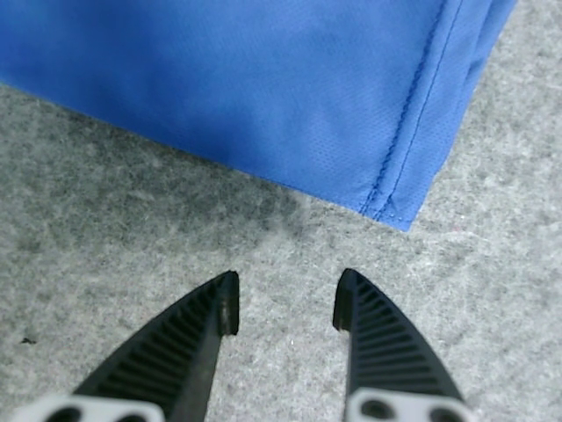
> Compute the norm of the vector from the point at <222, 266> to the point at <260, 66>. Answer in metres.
0.075 meters.
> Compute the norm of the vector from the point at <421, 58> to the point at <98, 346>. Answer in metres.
0.161 meters.
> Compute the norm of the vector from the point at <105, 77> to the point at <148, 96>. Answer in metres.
0.016 meters.
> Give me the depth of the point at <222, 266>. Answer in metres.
0.153 meters.
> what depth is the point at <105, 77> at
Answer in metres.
0.141 meters.
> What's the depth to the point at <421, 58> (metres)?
0.144 meters.
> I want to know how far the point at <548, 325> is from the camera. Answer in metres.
0.157 meters.
